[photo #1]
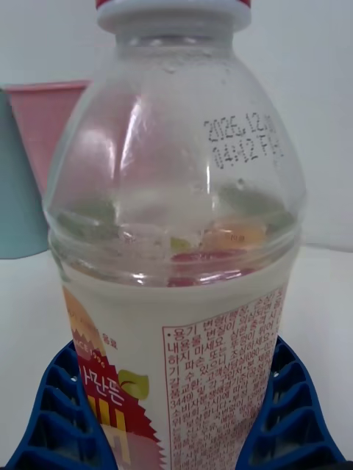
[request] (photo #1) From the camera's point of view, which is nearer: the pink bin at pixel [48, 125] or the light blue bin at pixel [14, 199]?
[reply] The pink bin
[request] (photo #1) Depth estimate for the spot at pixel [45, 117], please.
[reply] 272 millimeters
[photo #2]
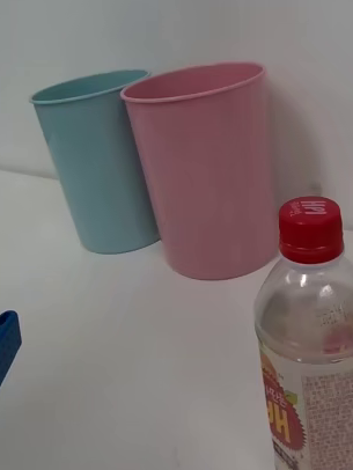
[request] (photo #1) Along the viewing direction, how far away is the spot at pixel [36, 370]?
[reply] 261 millimeters
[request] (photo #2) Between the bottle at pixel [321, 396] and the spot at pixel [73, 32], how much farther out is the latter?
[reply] 467 millimeters
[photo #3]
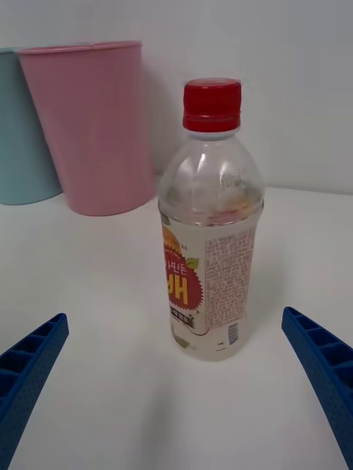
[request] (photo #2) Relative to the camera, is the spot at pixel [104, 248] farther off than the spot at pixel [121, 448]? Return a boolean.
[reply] True
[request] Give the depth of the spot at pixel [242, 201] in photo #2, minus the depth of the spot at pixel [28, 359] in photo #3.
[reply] 390 millimeters
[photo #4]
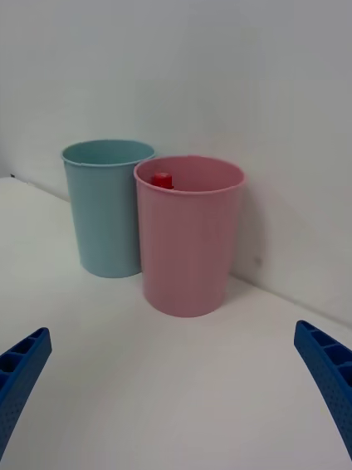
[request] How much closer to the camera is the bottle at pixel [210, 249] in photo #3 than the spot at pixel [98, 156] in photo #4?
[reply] 462 millimeters
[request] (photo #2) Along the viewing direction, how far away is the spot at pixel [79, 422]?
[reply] 404 millimeters
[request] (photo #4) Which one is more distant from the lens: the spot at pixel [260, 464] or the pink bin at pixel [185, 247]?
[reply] The pink bin at pixel [185, 247]
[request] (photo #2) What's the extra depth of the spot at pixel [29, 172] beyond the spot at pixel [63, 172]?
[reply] 402 millimeters
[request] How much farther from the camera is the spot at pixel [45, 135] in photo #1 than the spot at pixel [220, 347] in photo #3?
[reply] 51 millimeters
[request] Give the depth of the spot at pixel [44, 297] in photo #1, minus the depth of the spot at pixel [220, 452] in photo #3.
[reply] 160 millimeters
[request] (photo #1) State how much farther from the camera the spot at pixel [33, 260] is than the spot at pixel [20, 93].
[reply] 153 millimeters
